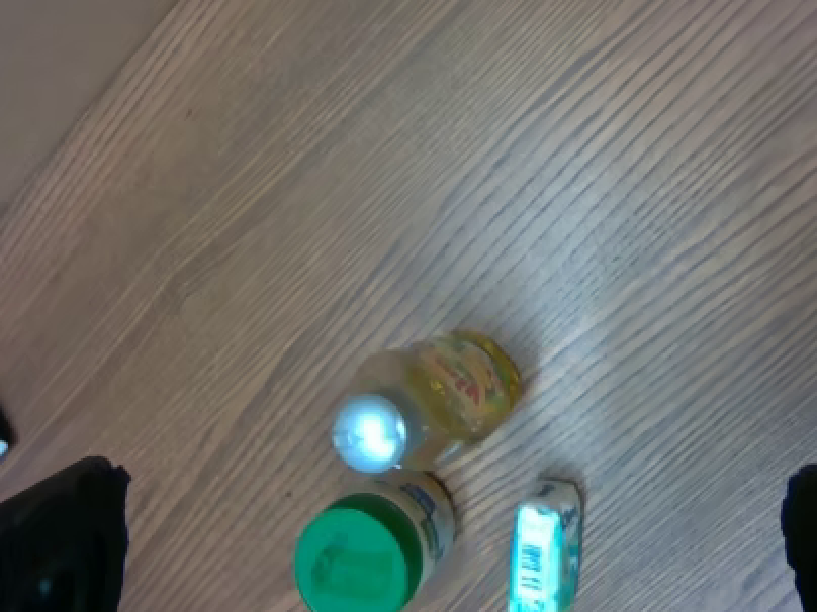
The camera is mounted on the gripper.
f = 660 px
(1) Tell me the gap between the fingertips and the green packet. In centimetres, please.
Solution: 27.5 cm
